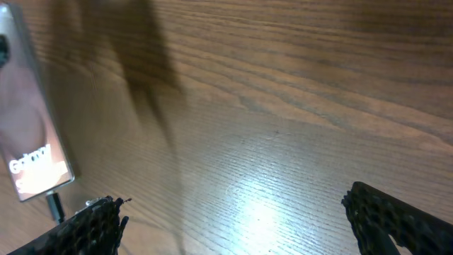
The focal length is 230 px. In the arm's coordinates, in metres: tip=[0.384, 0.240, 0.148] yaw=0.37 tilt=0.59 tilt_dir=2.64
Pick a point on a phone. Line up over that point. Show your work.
Phone: pixel (35, 158)
Where the gripper would land: (285, 162)
Error right in the image ≈ -0.187 m
Error up in the image ≈ 0.007 m
Image right, in the arm's axes = (cos(yaw), sin(yaw)) = (cos(0.37), sin(0.37)) = (0.932, 0.362)
Image up, in the arm's axes = (-sin(yaw), cos(yaw)) = (-0.362, 0.932)
Move = error right × image right + error up × image up = -0.187 × (0.932, 0.362) + 0.007 × (-0.362, 0.932) = (-0.177, -0.061) m
Goal = tip + move = (0.384, 0.240) + (-0.177, -0.061) = (0.207, 0.179) m
Length of the move = √((-0.177)² + (-0.061)²) = 0.187 m
Lined up already (within 0.02 m)? 0.187 ≥ 0.02, so no
